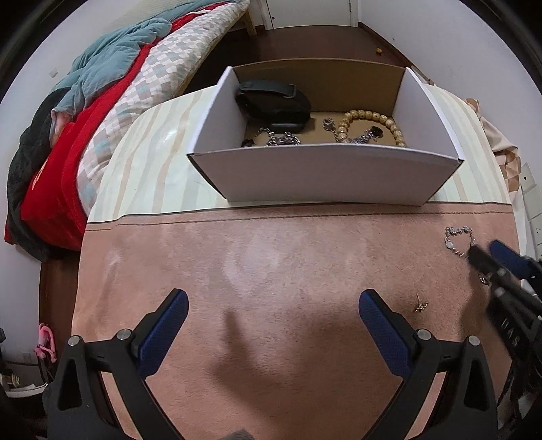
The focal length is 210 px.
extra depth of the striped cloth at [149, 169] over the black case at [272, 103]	5.3 cm
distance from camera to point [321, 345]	13.1 cm
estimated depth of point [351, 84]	15.9 cm
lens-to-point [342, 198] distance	15.6 cm
